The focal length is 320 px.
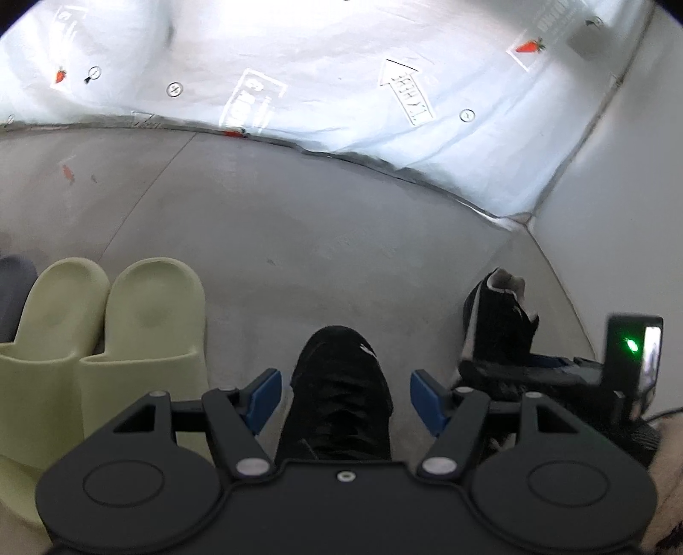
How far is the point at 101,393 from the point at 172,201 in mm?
303

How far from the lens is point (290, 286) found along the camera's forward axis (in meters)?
0.346

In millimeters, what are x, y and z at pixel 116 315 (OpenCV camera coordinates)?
(-203, 19, 226)

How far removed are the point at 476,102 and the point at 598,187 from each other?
326mm

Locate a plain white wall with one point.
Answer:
(619, 192)

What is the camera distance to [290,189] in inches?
18.49

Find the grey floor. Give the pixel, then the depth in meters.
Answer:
(299, 239), 0.399 meters

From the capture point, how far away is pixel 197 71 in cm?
40.8

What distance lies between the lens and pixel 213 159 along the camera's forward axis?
1.531 feet

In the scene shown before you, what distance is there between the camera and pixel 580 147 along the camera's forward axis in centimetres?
52.5

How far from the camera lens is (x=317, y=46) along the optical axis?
1.322 ft

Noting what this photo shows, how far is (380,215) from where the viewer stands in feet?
1.639

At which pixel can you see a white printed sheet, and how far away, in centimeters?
(342,64), 42.2 centimeters

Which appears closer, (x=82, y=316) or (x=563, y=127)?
(x=82, y=316)

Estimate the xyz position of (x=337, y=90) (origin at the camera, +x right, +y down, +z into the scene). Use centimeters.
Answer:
(-1.8, -33.7, 45.1)

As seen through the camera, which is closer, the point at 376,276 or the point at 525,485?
the point at 525,485

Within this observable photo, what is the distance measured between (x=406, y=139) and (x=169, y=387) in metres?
0.555

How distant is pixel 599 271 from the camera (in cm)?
48.8

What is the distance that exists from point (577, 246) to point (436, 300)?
41.9 centimetres

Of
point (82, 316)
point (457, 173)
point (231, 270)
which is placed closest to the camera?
point (82, 316)
